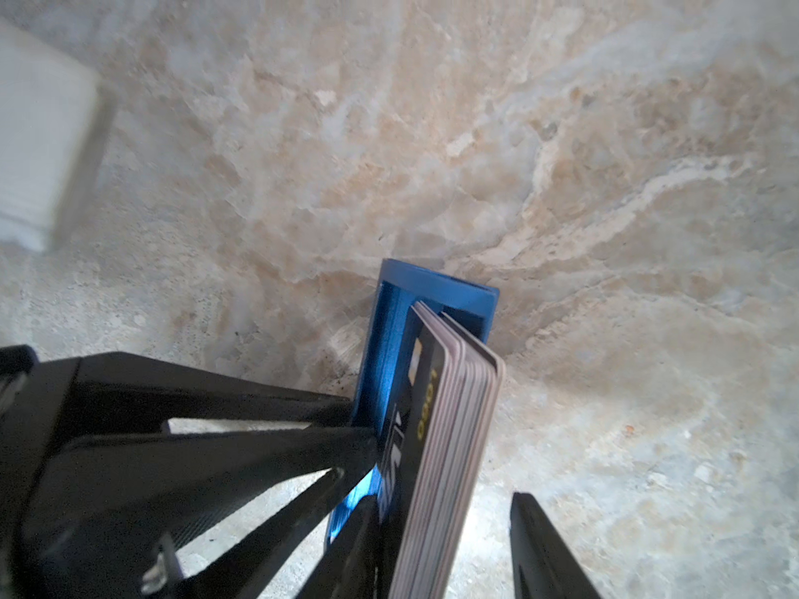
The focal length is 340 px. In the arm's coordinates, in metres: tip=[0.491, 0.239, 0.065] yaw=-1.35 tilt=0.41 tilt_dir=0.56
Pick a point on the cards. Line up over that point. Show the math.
Cards: pixel (450, 441)
Going straight down, the gripper lands at: (441, 516)
Error right in the picture ≈ 0.004 m
Error up in the picture ≈ 0.029 m
Picture right, in the arm's axes = (cos(yaw), sin(yaw)) = (cos(-1.35), sin(-1.35)) = (0.219, -0.976)
Picture up, in the arm's axes = (-sin(yaw), cos(yaw)) = (0.976, 0.219)
Move = error right × picture right + error up × picture up = 0.004 × (0.219, -0.976) + 0.029 × (0.976, 0.219) = (0.029, 0.002) m
Target = tip + move = (0.491, 0.239) + (0.029, 0.002) = (0.520, 0.241) m
Length of the move = √(0.029² + 0.002²) = 0.029 m
Lined up before moving (within 0.02 m)? 0.029 ≥ 0.02, so no
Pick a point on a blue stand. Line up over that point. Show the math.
Blue stand: pixel (392, 311)
Going straight down, the gripper lands at: (441, 516)
Error right in the picture ≈ -0.022 m
Error up in the picture ≈ 0.052 m
Picture right, in the arm's axes = (cos(yaw), sin(yaw)) = (cos(-1.35), sin(-1.35)) = (0.219, -0.976)
Picture up, in the arm's axes = (-sin(yaw), cos(yaw)) = (0.976, 0.219)
Move = error right × picture right + error up × picture up = -0.022 × (0.219, -0.976) + 0.052 × (0.976, 0.219) = (0.046, 0.033) m
Target = tip + move = (0.491, 0.239) + (0.046, 0.033) = (0.537, 0.272) m
Length of the move = √(0.046² + 0.033²) = 0.057 m
Lined up before moving (within 0.02 m)? 0.057 ≥ 0.02, so no
